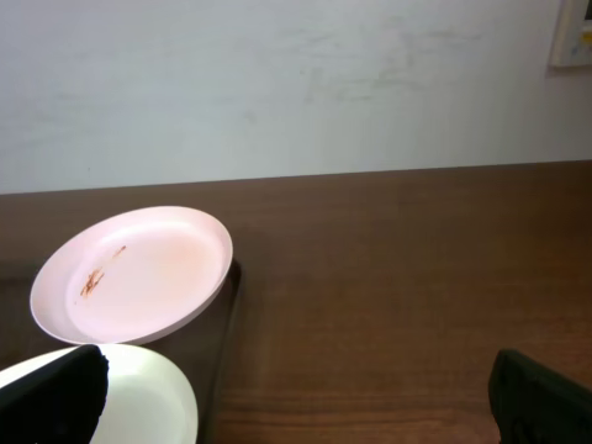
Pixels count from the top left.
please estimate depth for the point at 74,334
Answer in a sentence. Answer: The point at 74,334 sits 33 centimetres from the camera.
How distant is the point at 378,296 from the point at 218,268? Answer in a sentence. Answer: A string stretched from the point at 218,268 to the point at 378,296 would measure 16 centimetres.
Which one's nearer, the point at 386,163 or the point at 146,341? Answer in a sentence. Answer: Looking at the point at 386,163 and the point at 146,341, the camera sits closer to the point at 146,341.
